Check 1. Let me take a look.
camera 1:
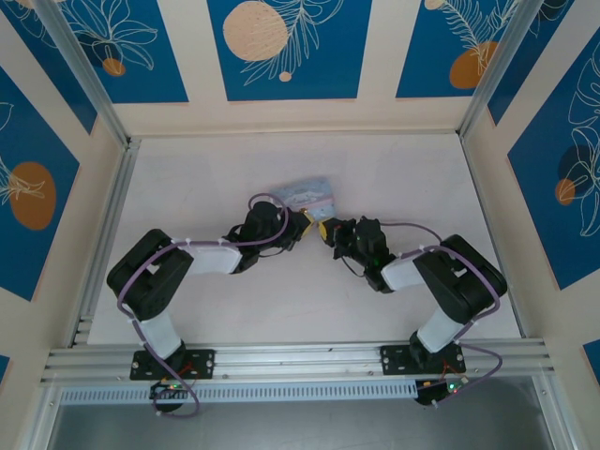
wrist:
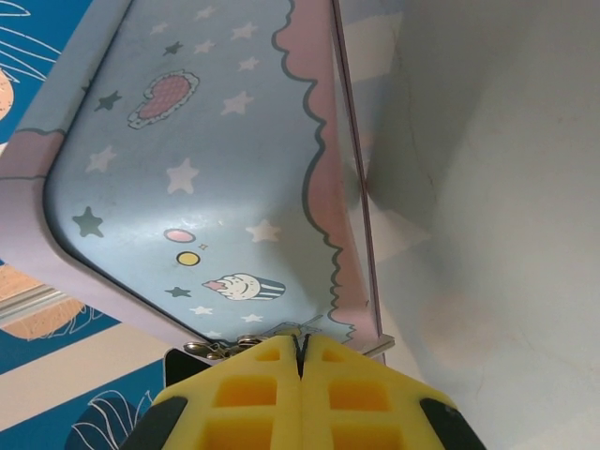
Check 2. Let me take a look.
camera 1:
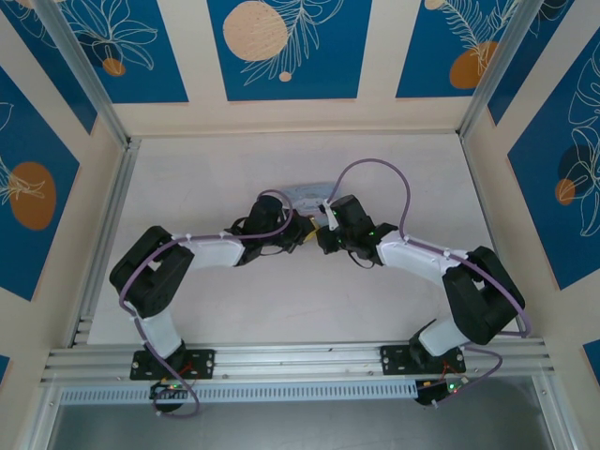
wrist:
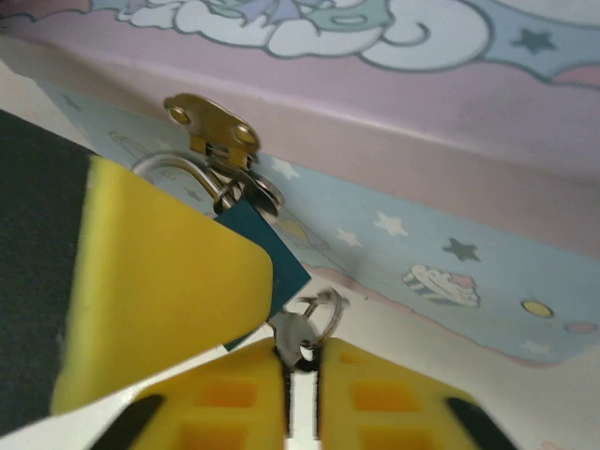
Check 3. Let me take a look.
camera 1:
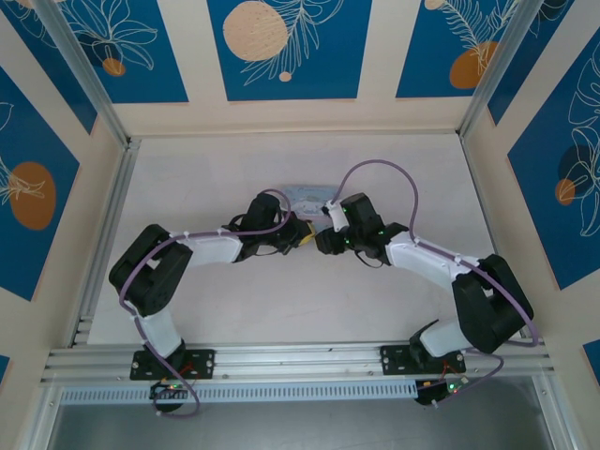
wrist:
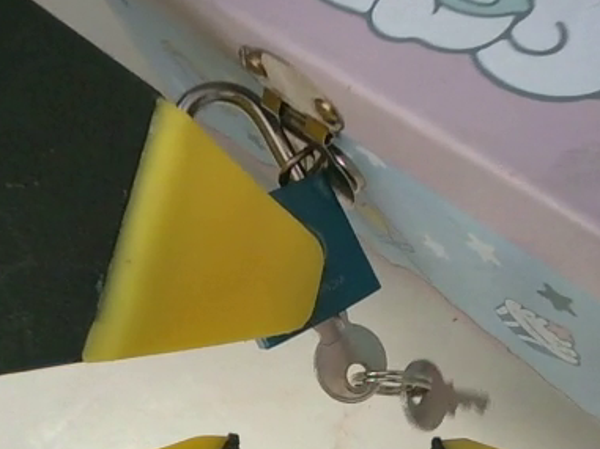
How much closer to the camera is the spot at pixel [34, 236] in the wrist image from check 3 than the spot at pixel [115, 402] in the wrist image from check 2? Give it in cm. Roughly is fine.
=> 10 cm.
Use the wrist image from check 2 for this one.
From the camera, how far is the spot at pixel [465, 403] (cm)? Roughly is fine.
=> 6 cm.
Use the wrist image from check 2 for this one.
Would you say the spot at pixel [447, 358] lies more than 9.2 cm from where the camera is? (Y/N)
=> Y.
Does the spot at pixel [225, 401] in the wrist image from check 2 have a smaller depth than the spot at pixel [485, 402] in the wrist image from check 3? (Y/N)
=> Y.
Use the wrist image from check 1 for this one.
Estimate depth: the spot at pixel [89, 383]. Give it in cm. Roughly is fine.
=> 73 cm.
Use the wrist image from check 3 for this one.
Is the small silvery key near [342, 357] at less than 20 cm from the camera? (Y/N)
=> Y.
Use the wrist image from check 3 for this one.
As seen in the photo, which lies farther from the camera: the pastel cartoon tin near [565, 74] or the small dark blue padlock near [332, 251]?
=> The small dark blue padlock.
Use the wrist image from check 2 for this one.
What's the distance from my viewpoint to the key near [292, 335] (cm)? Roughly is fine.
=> 8 cm.
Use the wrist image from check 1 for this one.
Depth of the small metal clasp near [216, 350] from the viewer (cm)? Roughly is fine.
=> 12 cm.
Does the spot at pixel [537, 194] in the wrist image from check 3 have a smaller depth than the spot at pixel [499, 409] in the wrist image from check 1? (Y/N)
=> Y.
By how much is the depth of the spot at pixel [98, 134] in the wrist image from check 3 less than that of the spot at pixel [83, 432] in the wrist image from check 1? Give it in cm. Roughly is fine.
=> 61 cm.
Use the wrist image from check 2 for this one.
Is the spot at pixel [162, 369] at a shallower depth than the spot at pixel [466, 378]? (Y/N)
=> Y.
